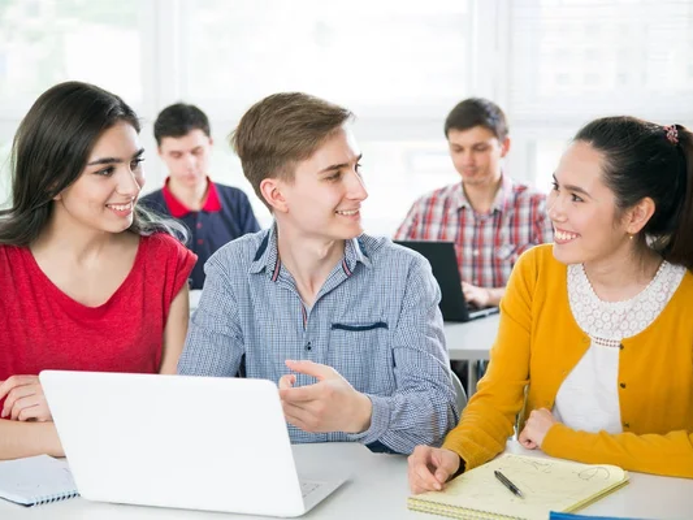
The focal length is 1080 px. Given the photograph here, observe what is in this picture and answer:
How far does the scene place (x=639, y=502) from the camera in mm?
1711

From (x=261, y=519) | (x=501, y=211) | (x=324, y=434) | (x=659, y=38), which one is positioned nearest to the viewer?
(x=261, y=519)

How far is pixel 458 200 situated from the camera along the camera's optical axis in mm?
4475

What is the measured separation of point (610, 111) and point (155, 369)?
348cm

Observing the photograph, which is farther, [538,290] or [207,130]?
[207,130]

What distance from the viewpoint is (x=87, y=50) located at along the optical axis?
5527 millimetres

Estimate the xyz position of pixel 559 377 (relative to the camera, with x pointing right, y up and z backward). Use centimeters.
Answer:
(43, -24, -219)

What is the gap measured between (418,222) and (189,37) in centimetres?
174

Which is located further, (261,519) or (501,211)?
(501,211)

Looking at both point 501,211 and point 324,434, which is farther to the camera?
point 501,211

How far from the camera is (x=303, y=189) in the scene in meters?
2.18

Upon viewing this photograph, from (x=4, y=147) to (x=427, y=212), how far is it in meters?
2.38

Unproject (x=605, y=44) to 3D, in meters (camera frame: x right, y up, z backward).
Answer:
(1.24, 1.03, -5.20)

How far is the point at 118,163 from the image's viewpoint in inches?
89.9

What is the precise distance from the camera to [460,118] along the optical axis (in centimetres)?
449

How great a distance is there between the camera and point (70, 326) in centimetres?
231

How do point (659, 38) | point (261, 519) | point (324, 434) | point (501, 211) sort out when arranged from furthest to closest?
1. point (659, 38)
2. point (501, 211)
3. point (324, 434)
4. point (261, 519)

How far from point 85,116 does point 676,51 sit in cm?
370

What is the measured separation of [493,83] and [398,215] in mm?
803

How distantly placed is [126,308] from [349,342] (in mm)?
514

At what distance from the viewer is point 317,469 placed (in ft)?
6.09

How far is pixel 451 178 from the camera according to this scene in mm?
5456

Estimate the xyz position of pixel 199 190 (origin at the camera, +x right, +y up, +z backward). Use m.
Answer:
(-0.64, 0.30, -4.67)
